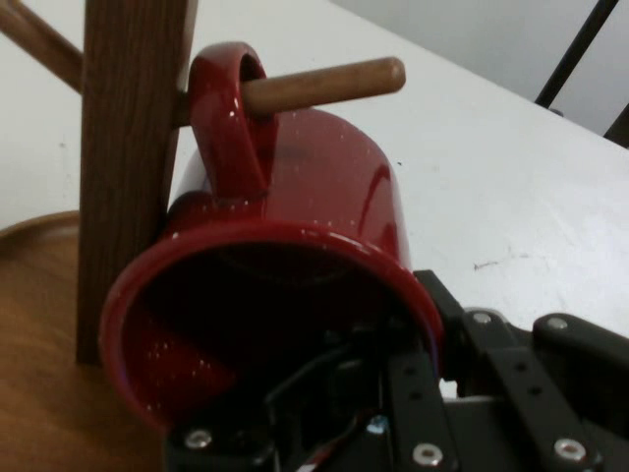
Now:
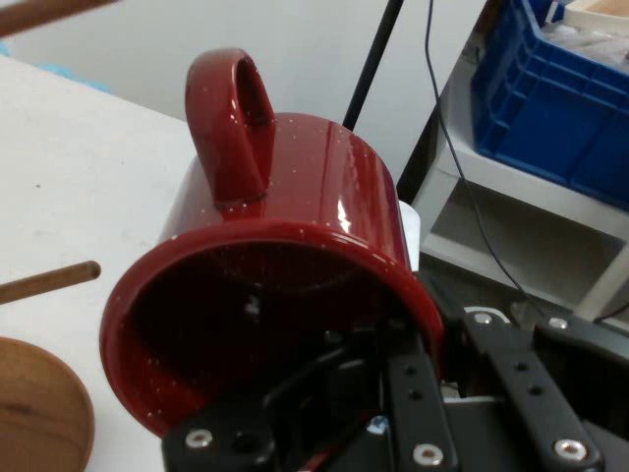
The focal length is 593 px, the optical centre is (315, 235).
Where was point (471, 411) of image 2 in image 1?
on the gripper
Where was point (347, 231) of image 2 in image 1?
moved
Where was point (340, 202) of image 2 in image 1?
moved
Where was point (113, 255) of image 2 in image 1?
hidden
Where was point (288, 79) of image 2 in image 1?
[480, 18]
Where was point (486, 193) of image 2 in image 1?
out of view
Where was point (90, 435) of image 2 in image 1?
hidden
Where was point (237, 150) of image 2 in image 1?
moved
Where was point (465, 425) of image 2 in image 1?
on the gripper
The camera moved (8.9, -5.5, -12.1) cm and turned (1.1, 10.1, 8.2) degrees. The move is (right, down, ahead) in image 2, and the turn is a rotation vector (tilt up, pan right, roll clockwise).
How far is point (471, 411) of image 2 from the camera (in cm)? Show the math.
Match in image 1: it moves with the camera, so can't triangulate
Depth ≈ 11.4 cm
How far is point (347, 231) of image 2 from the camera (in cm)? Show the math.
Match in image 1: it moved, so can't triangulate
Depth ≈ 14.2 cm
